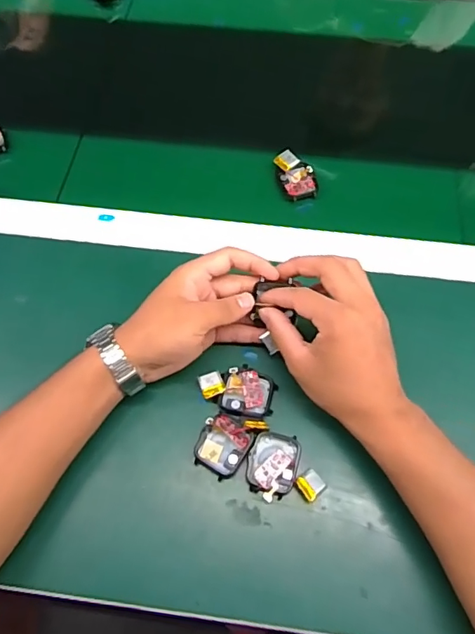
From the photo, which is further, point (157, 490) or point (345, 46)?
point (345, 46)

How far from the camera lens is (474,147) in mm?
1087

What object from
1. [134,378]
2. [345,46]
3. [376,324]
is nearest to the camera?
[376,324]

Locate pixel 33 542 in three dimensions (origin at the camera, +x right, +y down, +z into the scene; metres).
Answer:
(-0.150, 0.165, 0.357)

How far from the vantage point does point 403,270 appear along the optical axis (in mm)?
459

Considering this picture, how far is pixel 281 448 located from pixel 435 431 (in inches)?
4.56

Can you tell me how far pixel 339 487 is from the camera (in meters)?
0.382

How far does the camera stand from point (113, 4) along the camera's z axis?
0.640m

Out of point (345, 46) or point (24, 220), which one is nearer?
point (24, 220)

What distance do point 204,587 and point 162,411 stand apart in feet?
0.437

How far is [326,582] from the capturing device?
1.162 feet

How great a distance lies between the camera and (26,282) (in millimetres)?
452

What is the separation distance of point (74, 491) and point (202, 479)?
0.322 feet

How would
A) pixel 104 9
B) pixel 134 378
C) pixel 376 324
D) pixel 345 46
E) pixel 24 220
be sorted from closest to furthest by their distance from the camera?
pixel 376 324
pixel 134 378
pixel 24 220
pixel 104 9
pixel 345 46

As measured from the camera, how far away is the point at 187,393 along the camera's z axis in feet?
1.319

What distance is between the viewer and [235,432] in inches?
15.18

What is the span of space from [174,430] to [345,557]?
16.0 centimetres

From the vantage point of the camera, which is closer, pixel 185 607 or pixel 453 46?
pixel 185 607

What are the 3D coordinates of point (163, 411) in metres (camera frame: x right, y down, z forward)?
(-0.060, 0.077, 0.396)

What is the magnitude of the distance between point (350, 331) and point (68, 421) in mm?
210

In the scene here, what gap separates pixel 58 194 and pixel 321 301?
0.314 metres

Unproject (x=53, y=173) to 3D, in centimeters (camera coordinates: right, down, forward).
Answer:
(-19.4, -15.1, 51.2)

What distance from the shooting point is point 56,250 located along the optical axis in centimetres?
46.3
